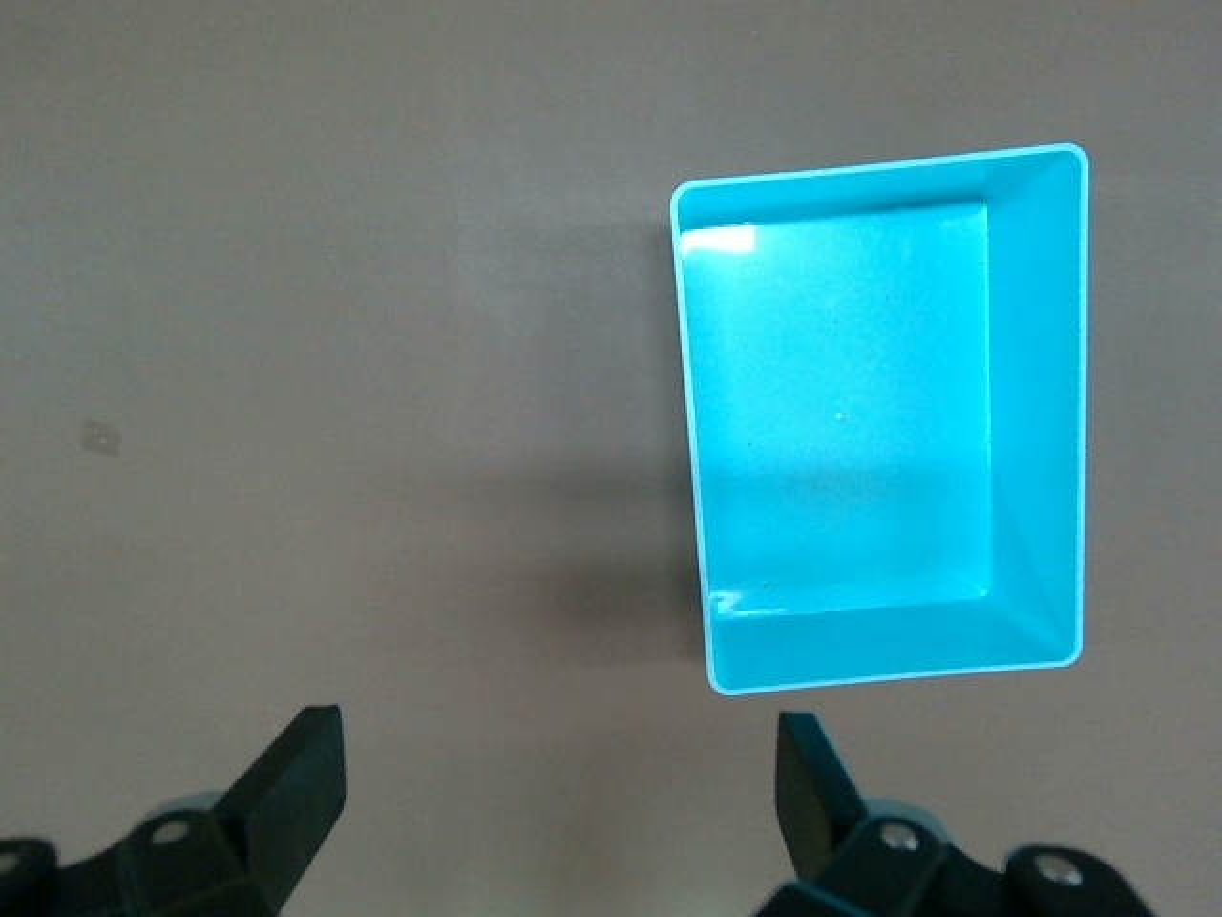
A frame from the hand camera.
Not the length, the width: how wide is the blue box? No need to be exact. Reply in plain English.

I'd put it at 256 mm.

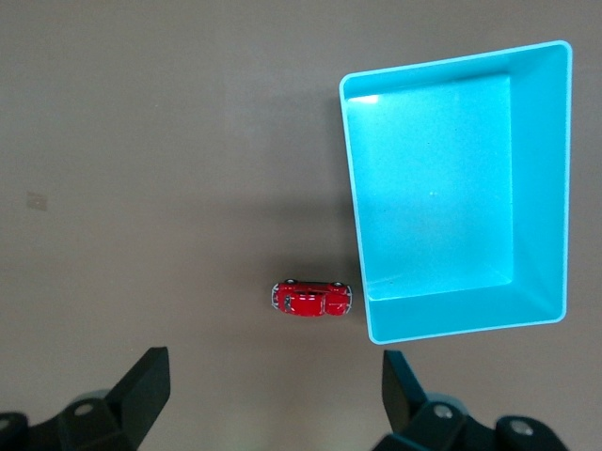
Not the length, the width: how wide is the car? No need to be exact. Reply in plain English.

I'd put it at 48 mm.

